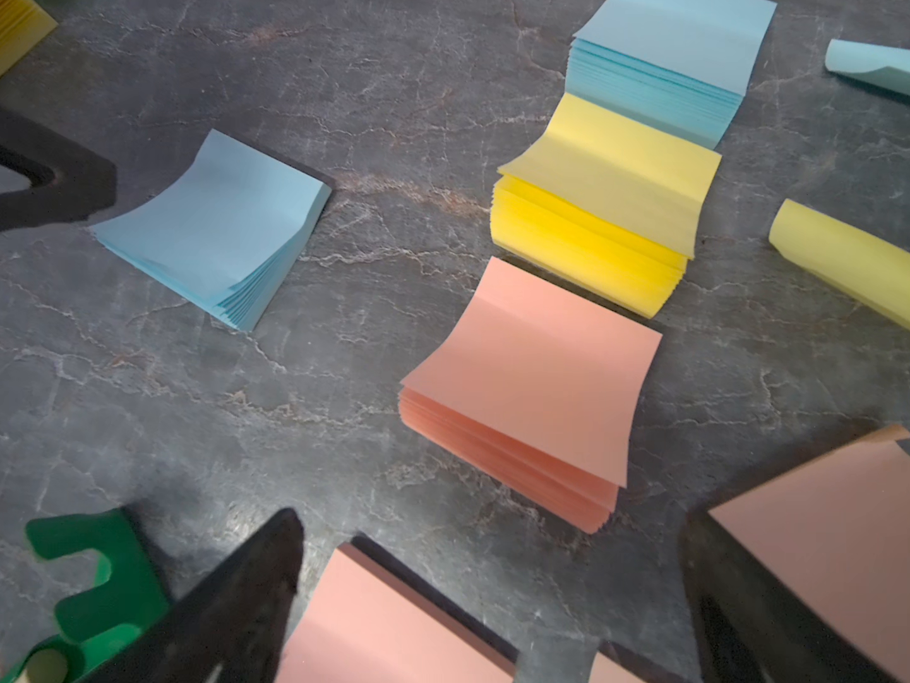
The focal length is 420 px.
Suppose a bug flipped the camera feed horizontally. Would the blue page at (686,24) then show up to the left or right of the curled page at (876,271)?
right
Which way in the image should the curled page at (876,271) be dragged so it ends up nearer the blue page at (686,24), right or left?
left
